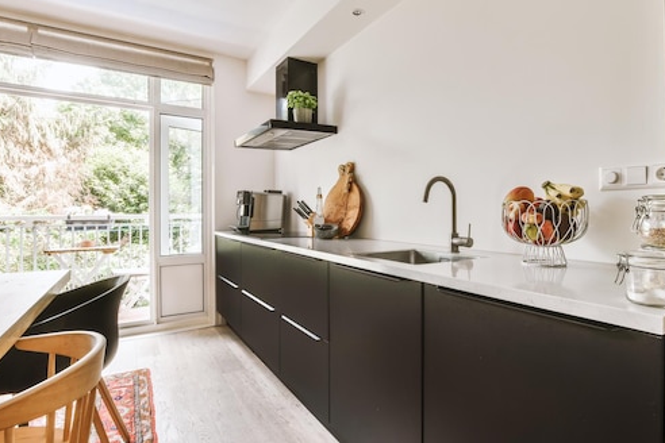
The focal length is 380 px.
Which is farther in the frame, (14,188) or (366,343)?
(14,188)

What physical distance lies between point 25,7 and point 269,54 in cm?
174

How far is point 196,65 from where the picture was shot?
3.52 meters

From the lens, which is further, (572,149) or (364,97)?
(364,97)

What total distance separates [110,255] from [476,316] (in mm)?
4296

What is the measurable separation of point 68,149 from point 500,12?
579 cm

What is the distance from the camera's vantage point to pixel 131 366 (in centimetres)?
280

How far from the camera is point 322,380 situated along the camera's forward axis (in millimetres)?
1794

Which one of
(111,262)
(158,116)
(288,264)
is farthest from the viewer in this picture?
(111,262)

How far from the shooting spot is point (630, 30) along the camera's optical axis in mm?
1141

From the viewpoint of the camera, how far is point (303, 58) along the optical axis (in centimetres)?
304

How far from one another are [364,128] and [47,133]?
480 cm

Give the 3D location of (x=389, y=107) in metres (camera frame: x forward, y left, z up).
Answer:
(2.26, -0.35, 0.69)

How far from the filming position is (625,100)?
1162 millimetres

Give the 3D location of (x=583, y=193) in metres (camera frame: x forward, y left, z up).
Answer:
(1.19, -0.83, 0.09)

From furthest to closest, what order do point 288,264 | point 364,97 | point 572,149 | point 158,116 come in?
point 158,116 → point 364,97 → point 288,264 → point 572,149

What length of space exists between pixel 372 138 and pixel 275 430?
5.73 ft

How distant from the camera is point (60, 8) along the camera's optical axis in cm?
295

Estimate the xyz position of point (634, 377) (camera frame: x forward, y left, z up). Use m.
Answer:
(0.67, -0.57, -0.29)

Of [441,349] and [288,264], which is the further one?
[288,264]

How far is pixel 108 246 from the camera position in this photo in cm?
416

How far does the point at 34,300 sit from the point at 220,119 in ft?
8.83

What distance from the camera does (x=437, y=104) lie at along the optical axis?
1907 millimetres
